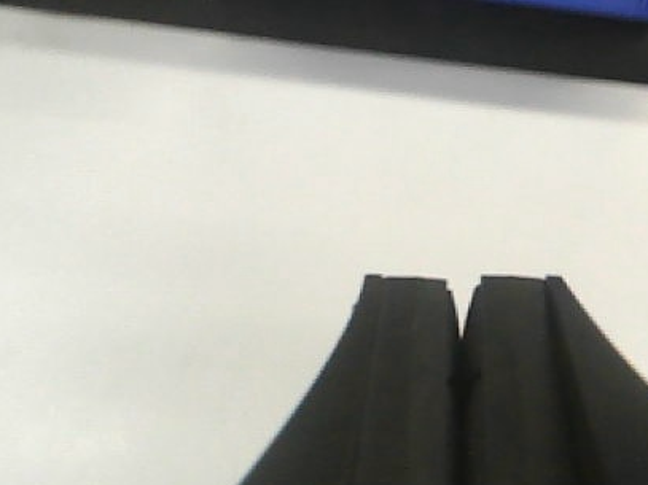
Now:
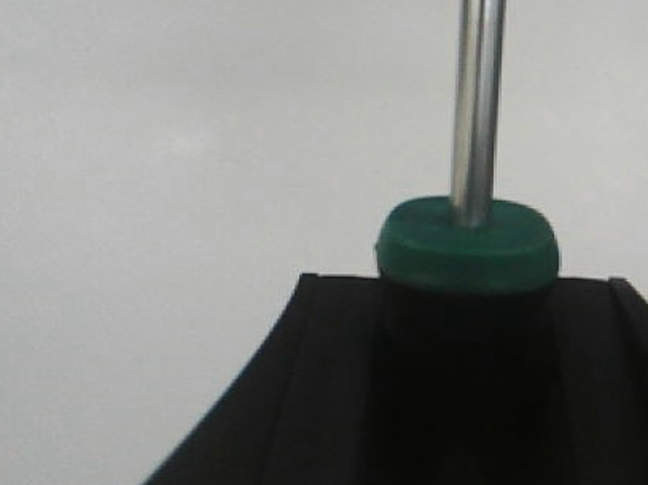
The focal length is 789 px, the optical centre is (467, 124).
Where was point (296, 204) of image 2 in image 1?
out of view
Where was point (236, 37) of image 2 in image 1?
[160, 346]
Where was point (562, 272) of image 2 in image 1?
out of view
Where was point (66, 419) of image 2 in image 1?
out of view
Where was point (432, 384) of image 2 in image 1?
moved
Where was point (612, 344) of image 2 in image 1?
on the gripper
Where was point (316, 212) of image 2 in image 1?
out of view
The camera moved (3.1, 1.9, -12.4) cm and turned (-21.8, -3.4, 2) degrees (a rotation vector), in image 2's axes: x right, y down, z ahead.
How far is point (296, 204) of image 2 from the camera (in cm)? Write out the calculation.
In image 1: out of view, so can't triangulate
Depth ≈ 48.6 cm
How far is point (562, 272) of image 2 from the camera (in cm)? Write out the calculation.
In image 1: out of view, so can't triangulate
Depth ≈ 47.0 cm
